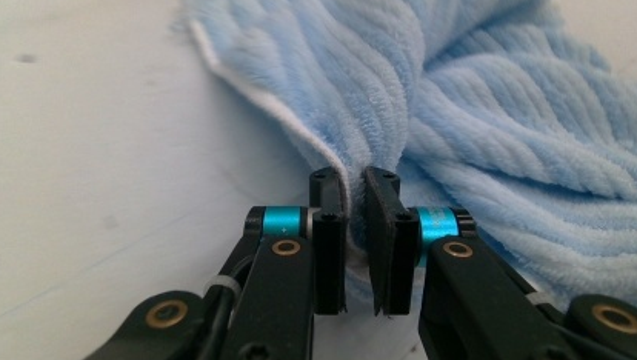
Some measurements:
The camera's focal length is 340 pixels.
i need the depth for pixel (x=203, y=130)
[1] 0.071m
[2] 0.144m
2
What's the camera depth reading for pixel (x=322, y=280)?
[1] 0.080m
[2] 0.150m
1
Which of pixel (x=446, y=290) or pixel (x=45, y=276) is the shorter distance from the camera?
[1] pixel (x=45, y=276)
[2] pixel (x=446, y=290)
2
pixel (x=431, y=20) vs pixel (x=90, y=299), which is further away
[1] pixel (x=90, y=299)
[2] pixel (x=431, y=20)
2
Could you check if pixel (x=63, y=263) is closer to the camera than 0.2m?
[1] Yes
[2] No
1
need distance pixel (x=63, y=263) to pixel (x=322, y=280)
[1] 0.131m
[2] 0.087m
2
